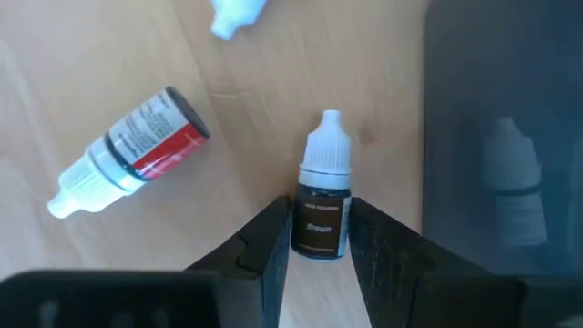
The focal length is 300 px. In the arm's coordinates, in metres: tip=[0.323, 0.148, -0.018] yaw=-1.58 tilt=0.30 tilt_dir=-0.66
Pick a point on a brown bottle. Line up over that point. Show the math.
Brown bottle: pixel (320, 197)
Going straight down, the gripper lands at: (319, 213)
Offset right in the picture ~ -0.004 m
Offset up in the picture ~ 0.009 m
Picture right, in the arm's axes = (cos(yaw), sin(yaw)) = (cos(-1.58), sin(-1.58)) = (-0.009, -1.000)
Picture up, in the arm's axes = (-sin(yaw), cos(yaw)) = (1.000, -0.009)
Move = offset right * picture right + offset up * picture up = -0.004 * (-0.009, -1.000) + 0.009 * (1.000, -0.009) = (0.009, 0.004) m
Target = tip + move = (0.323, 0.148) + (0.009, 0.004) = (0.332, 0.152) m
Length of the move = sqrt(0.009**2 + 0.004**2) = 0.010 m
Lined up before moving (within 0.02 m)? 0.010 < 0.02, so yes
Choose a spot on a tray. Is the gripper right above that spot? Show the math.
Tray: pixel (458, 141)
Going straight down, the gripper lands at: (319, 213)
Offset right in the picture ~ 0.056 m
Offset up in the picture ~ 0.026 m
Picture right, in the arm's axes = (cos(yaw), sin(yaw)) = (cos(-1.58), sin(-1.58)) = (-0.009, -1.000)
Picture up, in the arm's axes = (-sin(yaw), cos(yaw)) = (1.000, -0.009)
Move = offset right * picture right + offset up * picture up = 0.056 * (-0.009, -1.000) + 0.026 * (1.000, -0.009) = (0.025, -0.056) m
Target = tip + move = (0.323, 0.148) + (0.025, -0.056) = (0.348, 0.092) m
Length of the move = sqrt(0.025**2 + (-0.056)**2) = 0.061 m
Lined up (within 0.02 m)? 0.061 >= 0.02, so no
